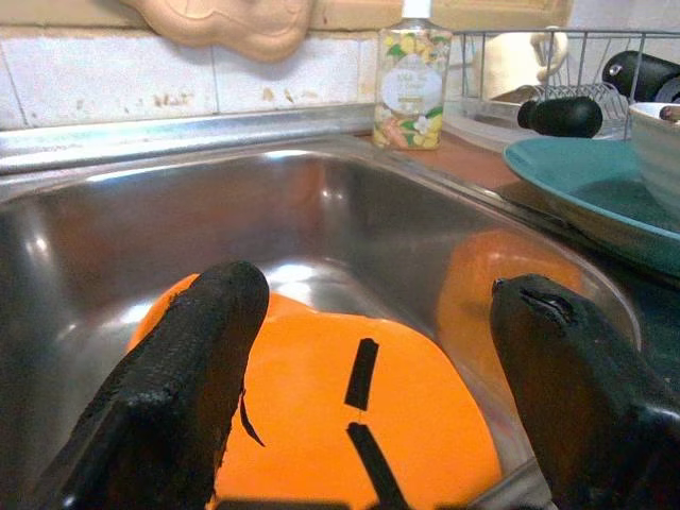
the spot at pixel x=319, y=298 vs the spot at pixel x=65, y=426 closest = spot at pixel x=65, y=426
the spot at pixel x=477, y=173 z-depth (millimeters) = 397
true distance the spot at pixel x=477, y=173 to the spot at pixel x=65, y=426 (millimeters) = 392
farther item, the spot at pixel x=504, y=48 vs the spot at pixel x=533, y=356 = spot at pixel x=504, y=48
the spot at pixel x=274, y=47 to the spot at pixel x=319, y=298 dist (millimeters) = 278
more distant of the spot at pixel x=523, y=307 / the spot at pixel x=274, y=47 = spot at pixel x=274, y=47
